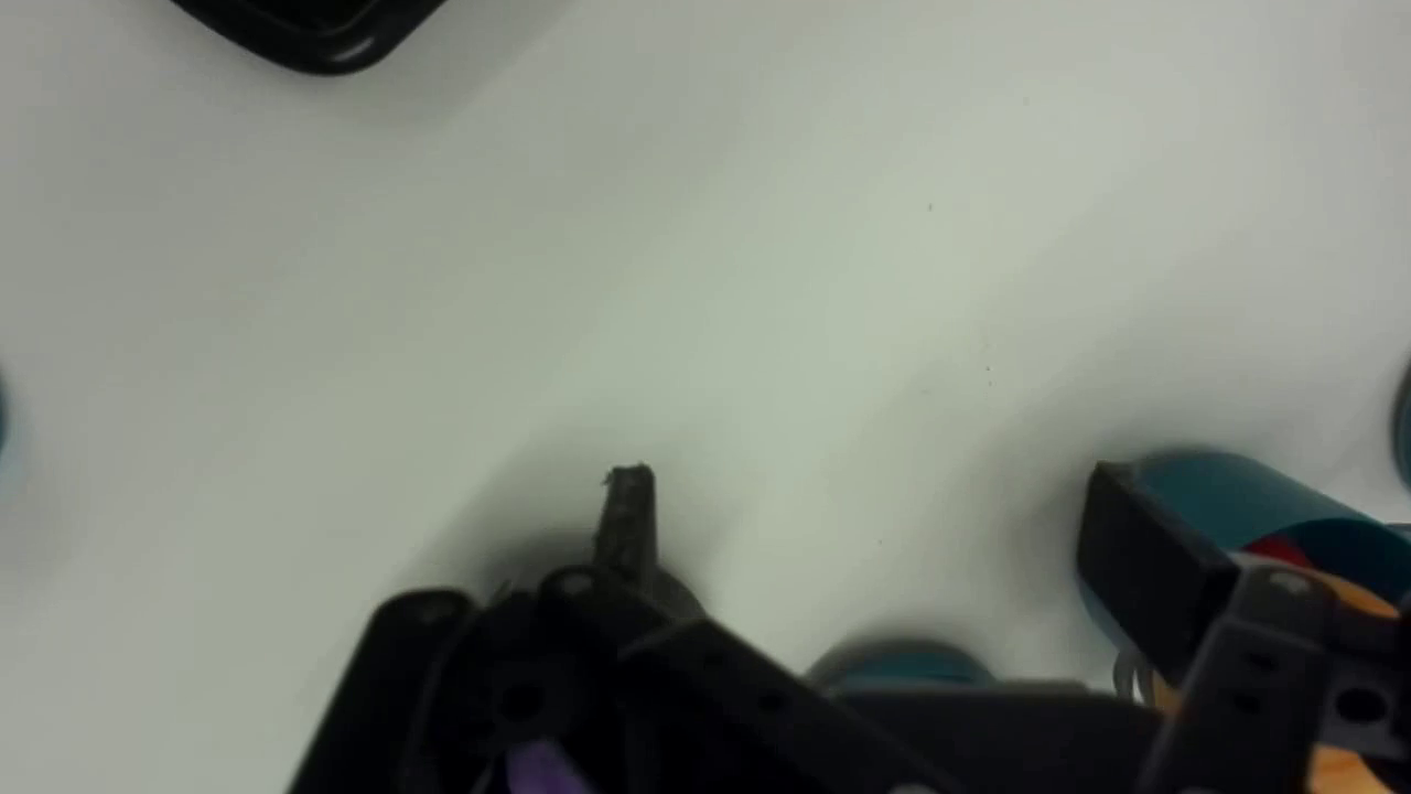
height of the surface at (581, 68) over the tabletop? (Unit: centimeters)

It's 0.0 centimetres up.

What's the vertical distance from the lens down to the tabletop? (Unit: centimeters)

It's 33.4 centimetres up.

